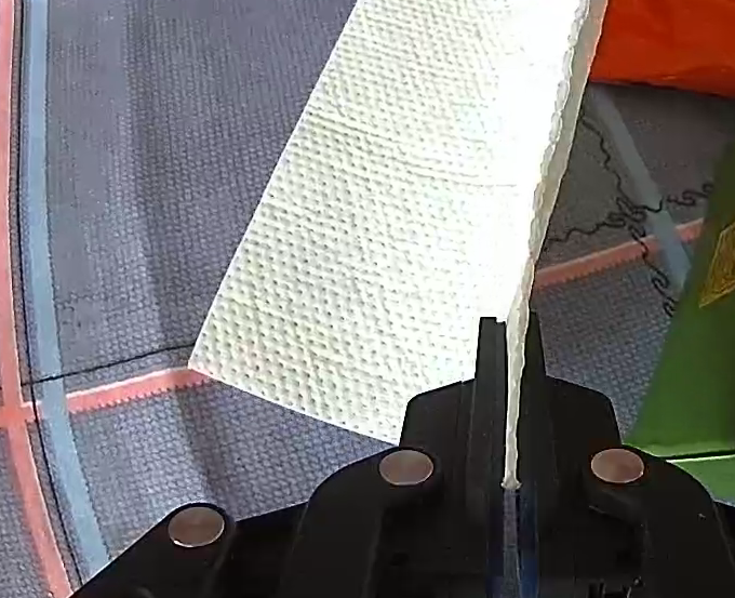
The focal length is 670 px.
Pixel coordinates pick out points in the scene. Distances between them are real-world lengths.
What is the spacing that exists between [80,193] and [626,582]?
15.3cm

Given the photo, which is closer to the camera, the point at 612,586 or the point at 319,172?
the point at 612,586

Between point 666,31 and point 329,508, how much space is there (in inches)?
6.22

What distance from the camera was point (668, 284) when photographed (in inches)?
6.26

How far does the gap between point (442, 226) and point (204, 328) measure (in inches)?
2.46

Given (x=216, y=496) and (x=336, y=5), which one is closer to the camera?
(x=216, y=496)

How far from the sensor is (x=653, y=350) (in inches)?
6.09

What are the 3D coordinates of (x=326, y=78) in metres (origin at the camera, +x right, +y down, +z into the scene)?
(-0.012, -0.059, 0.174)

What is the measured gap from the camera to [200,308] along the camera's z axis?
0.156 m

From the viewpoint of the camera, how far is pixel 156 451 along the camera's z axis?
14.6 centimetres

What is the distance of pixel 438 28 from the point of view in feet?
0.584

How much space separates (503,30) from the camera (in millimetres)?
177

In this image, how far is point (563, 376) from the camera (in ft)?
0.501

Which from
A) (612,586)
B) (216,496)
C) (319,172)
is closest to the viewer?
(612,586)

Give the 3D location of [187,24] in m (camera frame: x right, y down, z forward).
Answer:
(-0.055, -0.077, 0.177)

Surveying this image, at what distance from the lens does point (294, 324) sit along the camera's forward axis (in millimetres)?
154

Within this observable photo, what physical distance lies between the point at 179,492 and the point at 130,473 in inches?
0.50

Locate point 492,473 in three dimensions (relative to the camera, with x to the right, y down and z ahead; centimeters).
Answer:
(1.6, 2.3, 8.5)

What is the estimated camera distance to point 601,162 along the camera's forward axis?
169mm

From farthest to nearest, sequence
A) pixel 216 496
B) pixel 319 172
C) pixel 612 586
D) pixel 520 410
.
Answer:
pixel 319 172, pixel 216 496, pixel 520 410, pixel 612 586

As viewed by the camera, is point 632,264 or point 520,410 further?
point 632,264

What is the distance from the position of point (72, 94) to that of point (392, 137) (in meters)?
0.093

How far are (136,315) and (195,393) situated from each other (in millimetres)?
24
